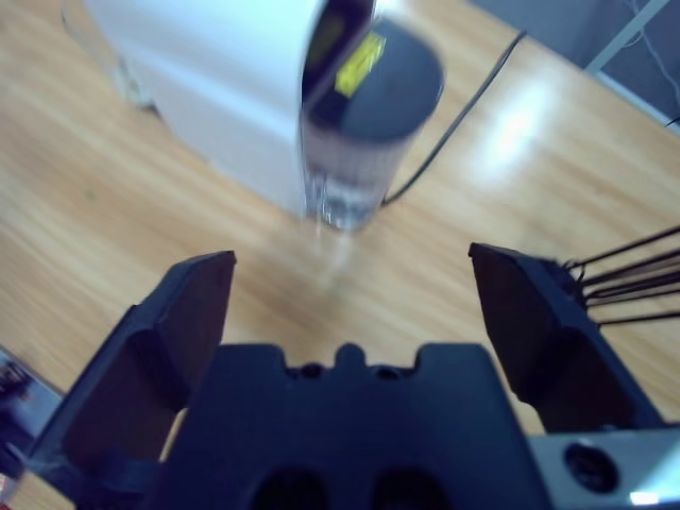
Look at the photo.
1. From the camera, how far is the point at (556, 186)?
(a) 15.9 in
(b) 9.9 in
a
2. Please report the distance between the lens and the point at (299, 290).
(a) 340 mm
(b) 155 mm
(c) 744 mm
a
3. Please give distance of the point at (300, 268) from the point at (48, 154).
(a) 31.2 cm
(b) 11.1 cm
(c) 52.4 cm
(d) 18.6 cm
a
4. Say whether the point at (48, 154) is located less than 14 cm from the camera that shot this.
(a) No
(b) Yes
a
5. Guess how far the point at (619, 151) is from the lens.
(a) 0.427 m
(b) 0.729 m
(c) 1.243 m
a
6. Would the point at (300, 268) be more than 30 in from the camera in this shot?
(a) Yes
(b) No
b
